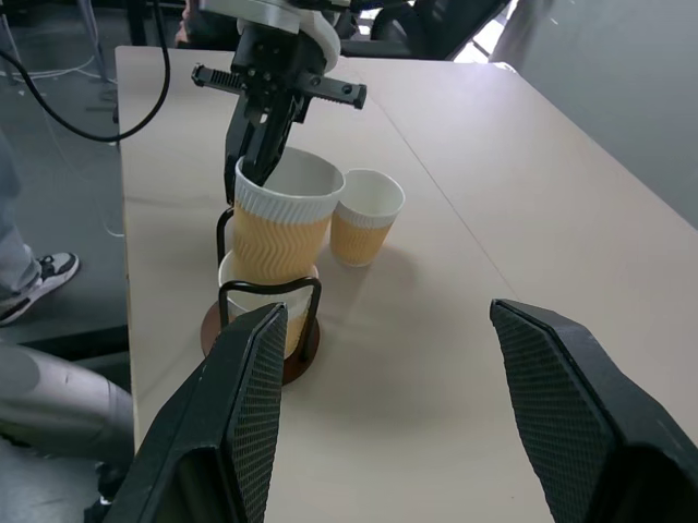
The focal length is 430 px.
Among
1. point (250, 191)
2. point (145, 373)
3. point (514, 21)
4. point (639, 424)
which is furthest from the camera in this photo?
point (514, 21)

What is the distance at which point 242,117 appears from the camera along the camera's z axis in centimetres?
27.8

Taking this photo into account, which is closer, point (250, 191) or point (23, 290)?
point (250, 191)

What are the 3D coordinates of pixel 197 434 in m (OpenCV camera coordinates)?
(-0.021, 0.025, 0.061)

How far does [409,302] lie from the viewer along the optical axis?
449 millimetres

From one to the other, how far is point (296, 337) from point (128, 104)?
1.466ft

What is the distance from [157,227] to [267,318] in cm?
40.6

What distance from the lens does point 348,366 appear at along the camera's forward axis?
38.3 centimetres

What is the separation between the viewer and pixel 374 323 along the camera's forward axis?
0.422 m

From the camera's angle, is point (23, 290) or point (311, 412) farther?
point (23, 290)

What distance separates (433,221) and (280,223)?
327mm

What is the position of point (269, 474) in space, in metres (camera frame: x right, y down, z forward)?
(-0.014, 0.040, 0.080)

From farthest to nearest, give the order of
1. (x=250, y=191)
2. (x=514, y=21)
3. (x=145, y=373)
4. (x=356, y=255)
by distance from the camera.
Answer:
(x=514, y=21)
(x=356, y=255)
(x=145, y=373)
(x=250, y=191)

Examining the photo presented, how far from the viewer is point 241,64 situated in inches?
10.33

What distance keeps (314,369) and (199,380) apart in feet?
1.029

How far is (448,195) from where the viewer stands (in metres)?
0.581

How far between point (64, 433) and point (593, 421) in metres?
0.535

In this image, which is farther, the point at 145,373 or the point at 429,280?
the point at 429,280

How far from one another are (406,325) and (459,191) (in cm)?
25.1

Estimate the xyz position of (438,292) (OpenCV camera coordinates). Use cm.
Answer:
(10.3, 3.5, 46.5)

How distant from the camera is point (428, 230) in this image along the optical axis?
52.9cm

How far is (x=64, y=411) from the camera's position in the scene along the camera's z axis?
44.4 centimetres

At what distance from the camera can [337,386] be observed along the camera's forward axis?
369 mm
